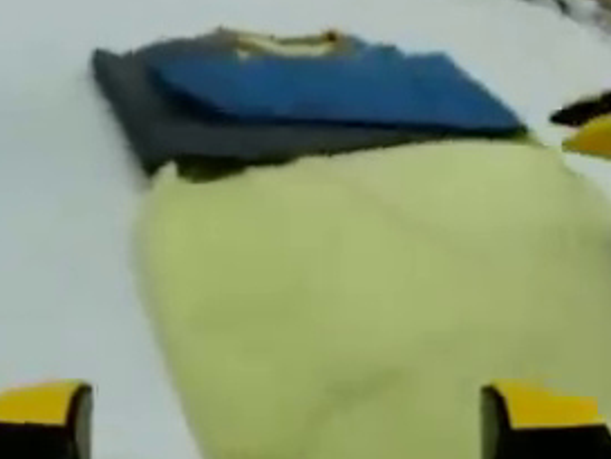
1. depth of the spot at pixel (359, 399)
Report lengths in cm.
About 17.9 centimetres
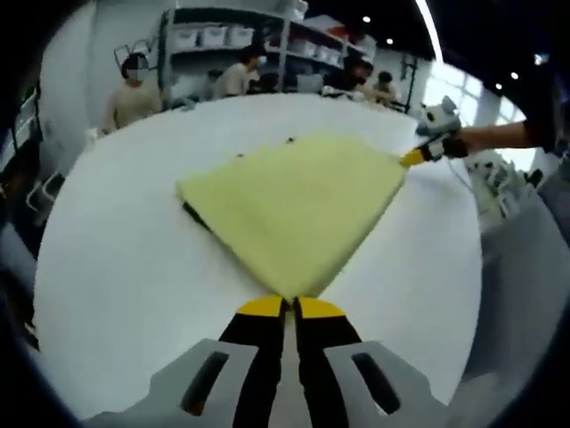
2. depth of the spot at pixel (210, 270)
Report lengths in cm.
About 15.1 centimetres
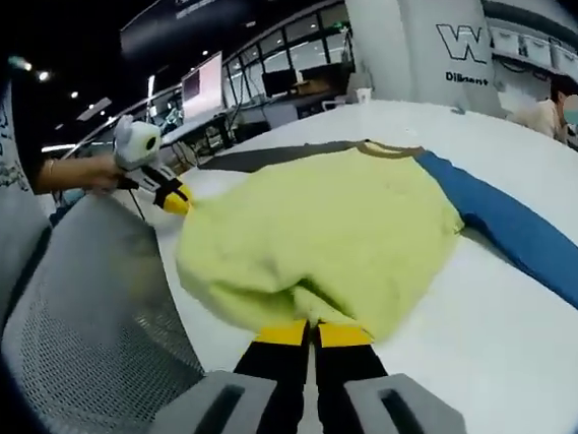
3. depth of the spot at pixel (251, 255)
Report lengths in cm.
About 21.8 centimetres
